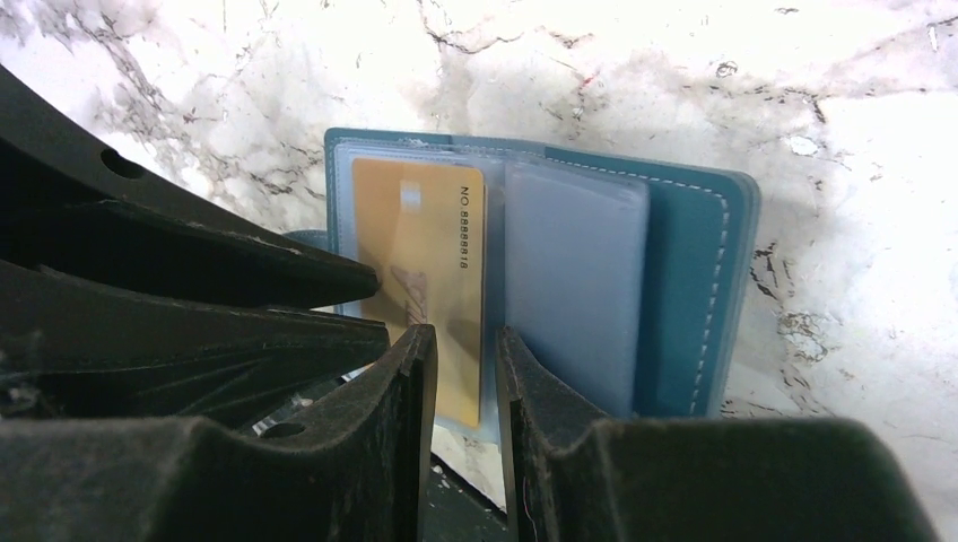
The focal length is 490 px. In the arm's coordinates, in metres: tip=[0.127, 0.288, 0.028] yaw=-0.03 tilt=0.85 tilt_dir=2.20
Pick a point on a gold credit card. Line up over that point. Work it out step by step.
Gold credit card: at (420, 200)
Going straight down, the gripper lands at: (472, 332)
Error right in the picture ≈ -0.017 m
Error up in the picture ≈ 0.040 m
Picture right, in the arm's axes = (cos(yaw), sin(yaw)) = (cos(-0.03), sin(-0.03)) = (1.000, -0.030)
Picture up, in the arm's axes = (-sin(yaw), cos(yaw)) = (0.030, 1.000)
Move = error right · picture right + error up · picture up = -0.017 · (1.000, -0.030) + 0.040 · (0.030, 1.000) = (-0.016, 0.041) m
Target = tip + move = (0.127, 0.288) + (-0.016, 0.041) = (0.111, 0.329) m
Distance to move = √((-0.016)² + 0.041²) = 0.044 m
Lined up to begin with (within 0.02 m)? 0.044 ≥ 0.02, so no
